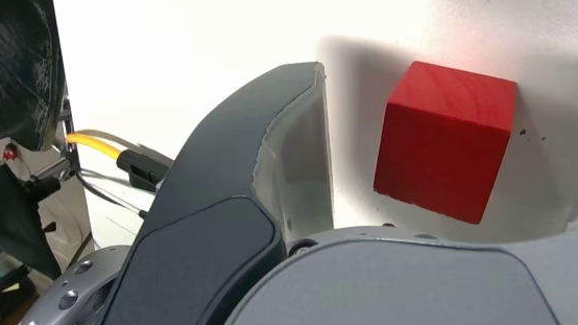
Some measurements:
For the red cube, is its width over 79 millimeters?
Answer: no
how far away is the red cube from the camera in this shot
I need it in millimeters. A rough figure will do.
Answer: 134 millimeters
